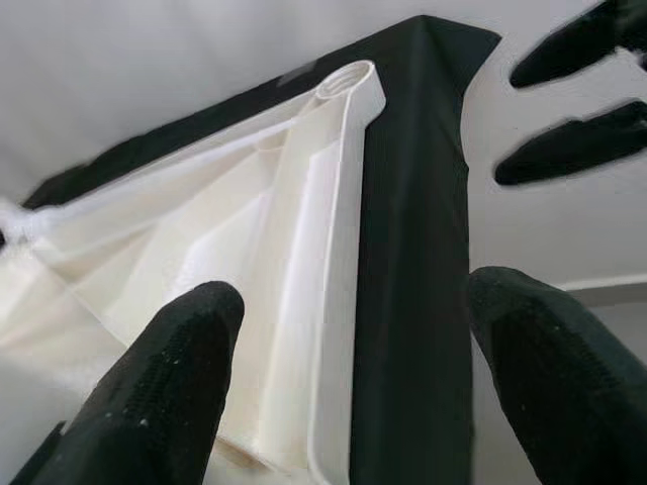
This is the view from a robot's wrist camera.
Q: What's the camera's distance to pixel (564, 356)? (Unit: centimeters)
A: 6.5
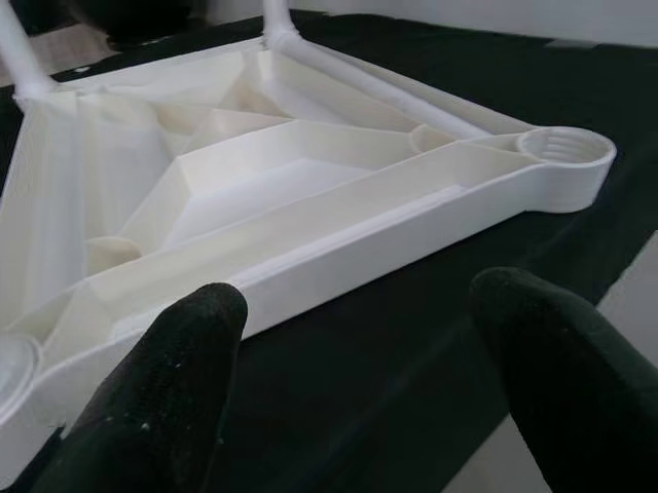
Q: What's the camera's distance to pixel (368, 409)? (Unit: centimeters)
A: 18.7
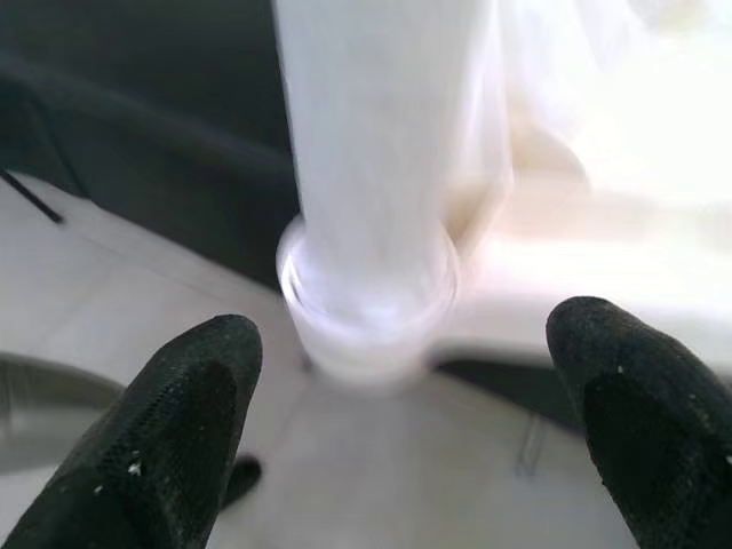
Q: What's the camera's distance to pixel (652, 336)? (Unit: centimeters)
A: 7.6
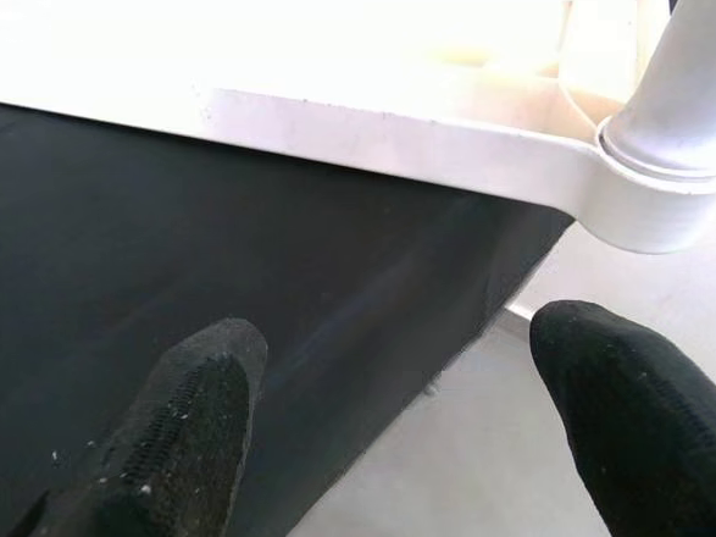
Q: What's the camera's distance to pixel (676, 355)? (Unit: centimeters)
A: 7.1
